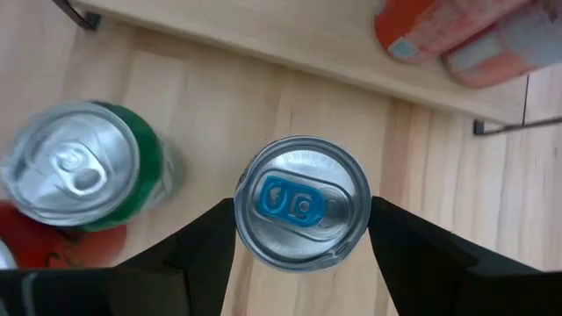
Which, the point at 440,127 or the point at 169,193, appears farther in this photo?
the point at 440,127

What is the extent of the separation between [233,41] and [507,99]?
10.14 inches

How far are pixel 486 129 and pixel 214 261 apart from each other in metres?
0.34

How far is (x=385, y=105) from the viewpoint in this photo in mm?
290

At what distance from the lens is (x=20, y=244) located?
12.3cm

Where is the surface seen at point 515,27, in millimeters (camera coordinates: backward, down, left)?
(-189, -89, -158)

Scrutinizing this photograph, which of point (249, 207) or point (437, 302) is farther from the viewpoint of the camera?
point (249, 207)

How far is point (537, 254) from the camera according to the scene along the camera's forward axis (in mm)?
309

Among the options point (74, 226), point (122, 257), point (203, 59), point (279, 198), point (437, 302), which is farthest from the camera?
point (203, 59)

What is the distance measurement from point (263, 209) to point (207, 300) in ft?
0.13

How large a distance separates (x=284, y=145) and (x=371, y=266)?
0.709 feet

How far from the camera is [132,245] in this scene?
0.24m

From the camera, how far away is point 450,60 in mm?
245

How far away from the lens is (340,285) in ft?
0.88

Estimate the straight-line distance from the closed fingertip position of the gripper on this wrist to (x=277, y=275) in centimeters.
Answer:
17.1

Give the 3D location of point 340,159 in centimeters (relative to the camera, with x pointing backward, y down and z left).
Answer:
(-10.9, 0.0, -2.3)

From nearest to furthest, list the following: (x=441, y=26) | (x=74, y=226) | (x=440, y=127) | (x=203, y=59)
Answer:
(x=74, y=226)
(x=441, y=26)
(x=203, y=59)
(x=440, y=127)

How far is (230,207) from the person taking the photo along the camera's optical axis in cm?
9.7

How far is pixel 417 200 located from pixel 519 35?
160 mm

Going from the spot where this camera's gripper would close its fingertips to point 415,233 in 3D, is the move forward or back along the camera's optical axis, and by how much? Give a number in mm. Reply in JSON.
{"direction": "back", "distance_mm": 35}

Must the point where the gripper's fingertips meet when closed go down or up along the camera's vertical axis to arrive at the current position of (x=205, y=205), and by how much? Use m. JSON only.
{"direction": "down", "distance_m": 0.022}

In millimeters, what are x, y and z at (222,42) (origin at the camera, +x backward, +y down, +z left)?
(-228, -94, 45)

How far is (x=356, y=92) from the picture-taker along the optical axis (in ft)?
0.94

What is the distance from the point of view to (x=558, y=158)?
0.32 meters

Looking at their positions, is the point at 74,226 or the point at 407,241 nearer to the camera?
the point at 407,241

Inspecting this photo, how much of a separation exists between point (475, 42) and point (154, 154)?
0.24 metres

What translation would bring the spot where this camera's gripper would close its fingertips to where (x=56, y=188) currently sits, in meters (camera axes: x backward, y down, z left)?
(-0.011, -0.007, 0.105)
